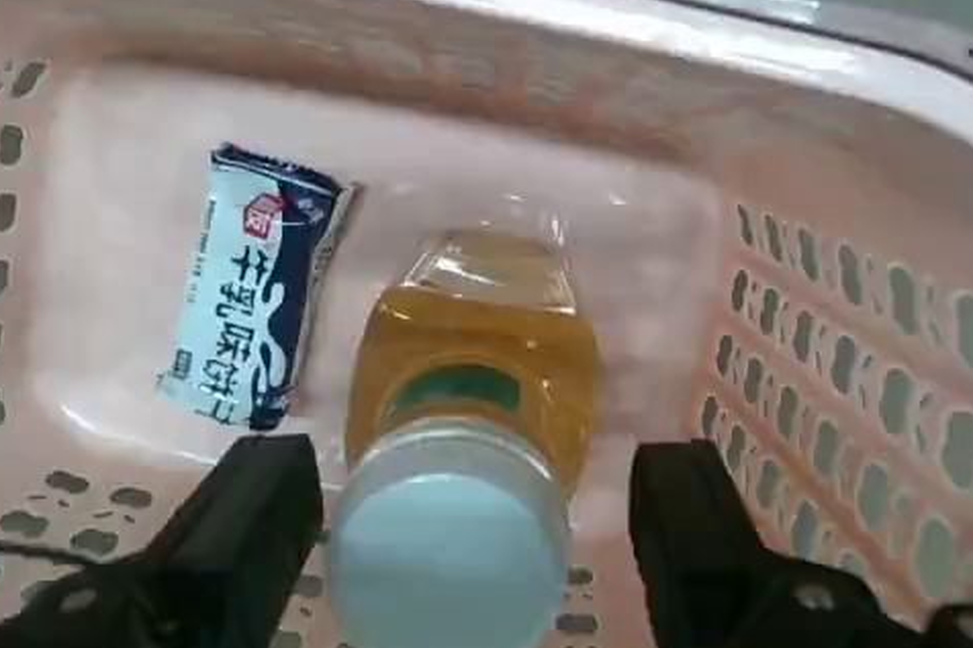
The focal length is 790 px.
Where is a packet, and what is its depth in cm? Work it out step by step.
Pixel: (256, 287)
Edges: (209, 418), (285, 161)
Size in pixels = √((285 - 209)² + (418 - 161)²) = 268 px
Physical size ≈ 8.9 cm
Distance = focal length · physical size / size in pixels = 790 · 8.9 / 268 = 26.2 cm
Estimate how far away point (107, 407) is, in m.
0.28
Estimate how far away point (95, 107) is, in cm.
26.8
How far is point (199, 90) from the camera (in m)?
0.27
